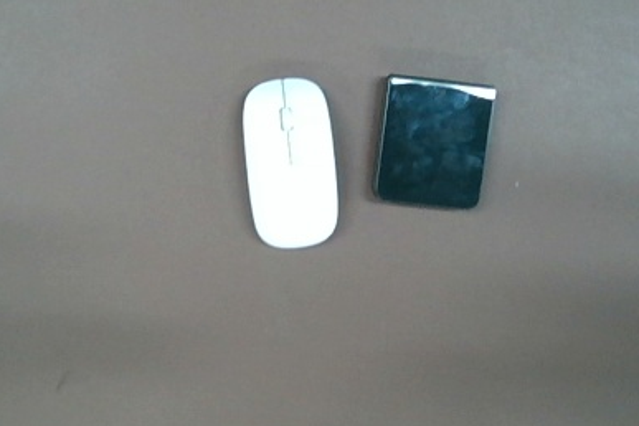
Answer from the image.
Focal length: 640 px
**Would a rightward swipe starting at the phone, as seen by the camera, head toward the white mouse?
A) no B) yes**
A)

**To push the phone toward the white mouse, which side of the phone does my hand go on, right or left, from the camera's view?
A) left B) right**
B)

